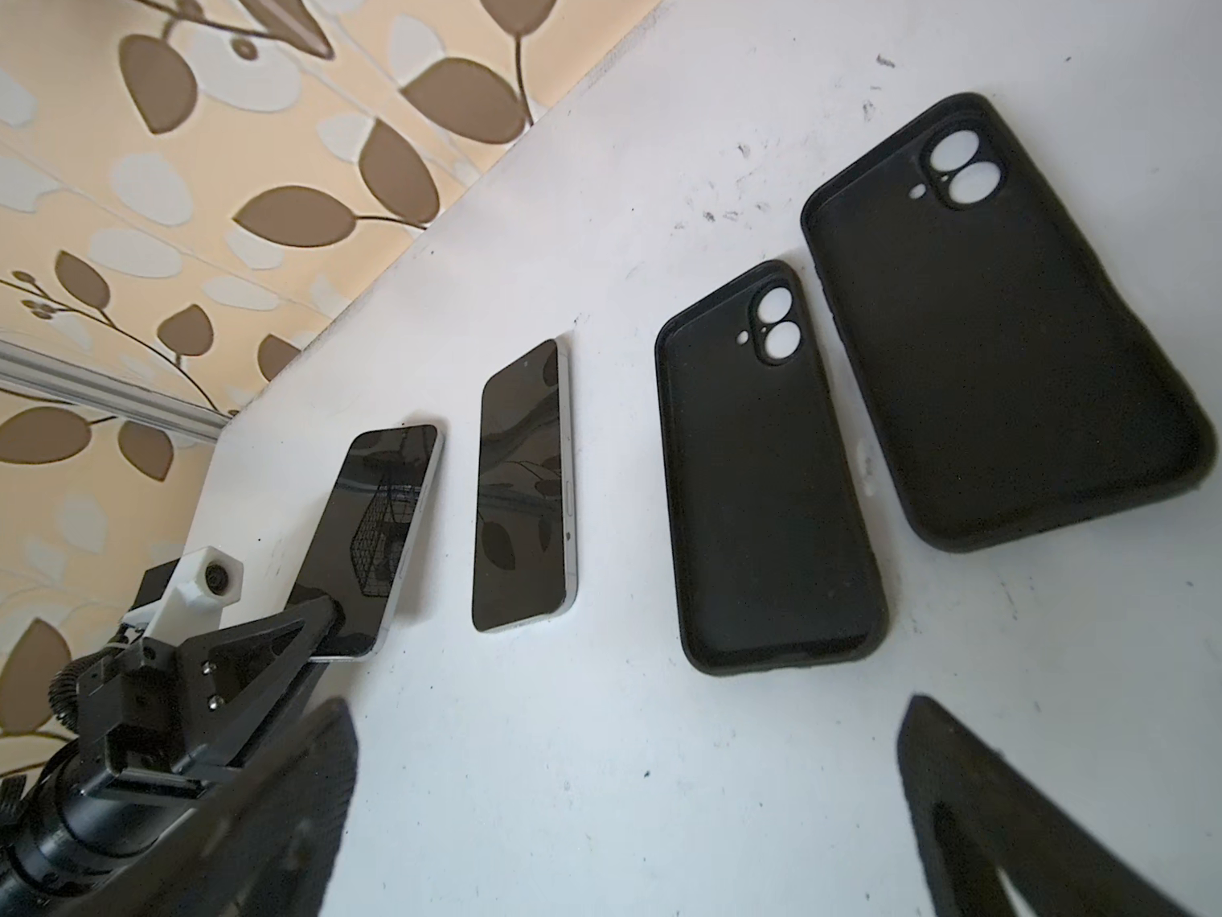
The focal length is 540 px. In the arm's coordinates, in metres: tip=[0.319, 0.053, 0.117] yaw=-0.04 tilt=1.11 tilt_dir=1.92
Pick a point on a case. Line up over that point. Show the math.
Case: pixel (1039, 422)
Going straight down, the gripper lands at: (831, 736)
Offset right in the picture: about 0.078 m
Offset up in the picture: about 0.075 m
Picture right, in the arm's axes = (cos(yaw), sin(yaw)) = (cos(-0.04), sin(-0.04)) = (0.999, -0.040)
Picture up, in the arm's axes = (-sin(yaw), cos(yaw)) = (0.040, 0.999)
Move = offset right * picture right + offset up * picture up = 0.078 * (0.999, -0.040) + 0.075 * (0.040, 0.999) = (0.081, 0.072) m
New position = tip + move = (0.319, 0.053) + (0.081, 0.072) = (0.400, 0.125) m
Length of the move = sqrt(0.081^2 + 0.072^2) = 0.108 m
Lined up before moving (within 0.02 m)? 0.108 >= 0.02, so no
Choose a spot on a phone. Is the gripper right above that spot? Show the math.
Phone: pixel (524, 529)
Going straight down, the gripper lands at: (831, 736)
Offset right in the picture: about -0.141 m
Offset up in the picture: about 0.090 m
Picture right, in the arm's axes = (cos(yaw), sin(yaw)) = (cos(-0.04), sin(-0.04)) = (0.999, -0.040)
Picture up, in the arm's axes = (-sin(yaw), cos(yaw)) = (0.040, 0.999)
Move = offset right * picture right + offset up * picture up = -0.141 * (0.999, -0.040) + 0.090 * (0.040, 0.999) = (-0.137, 0.096) m
New position = tip + move = (0.319, 0.053) + (-0.137, 0.096) = (0.182, 0.149) m
Length of the move = sqrt((-0.137)^2 + 0.096^2) = 0.167 m
Lined up (within 0.02 m)? 0.167 >= 0.02, so no
